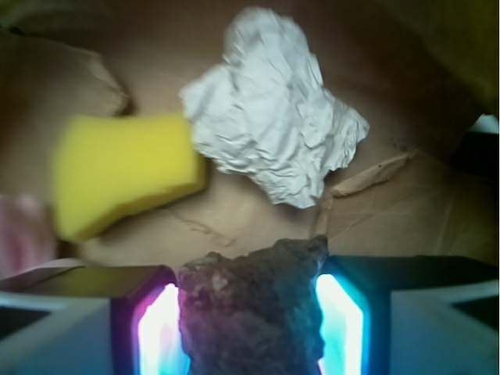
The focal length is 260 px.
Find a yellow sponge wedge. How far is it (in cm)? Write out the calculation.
Position in the image: (120, 167)
Edges: (53, 179), (204, 175)
Apparent size = √((204 - 53)² + (179 - 175)²) = 151 px
Actual size ≈ 5.4 cm
Distance = focal length × actual size / apparent size = 260 × 5.4 / 151 = 9.3 cm
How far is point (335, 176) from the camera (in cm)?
10.2
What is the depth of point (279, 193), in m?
0.080
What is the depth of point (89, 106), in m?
0.119
